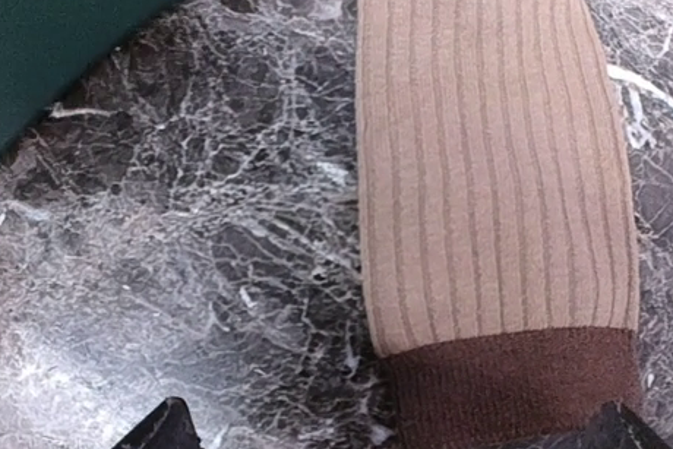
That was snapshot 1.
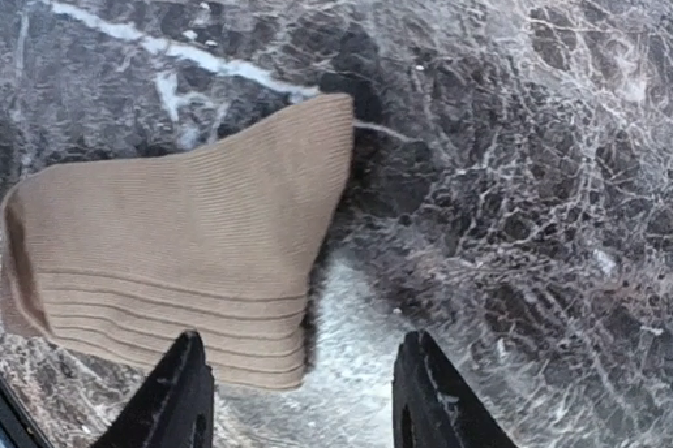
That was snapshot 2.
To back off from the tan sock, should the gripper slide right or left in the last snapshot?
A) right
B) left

A)

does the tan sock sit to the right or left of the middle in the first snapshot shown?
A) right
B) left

A)

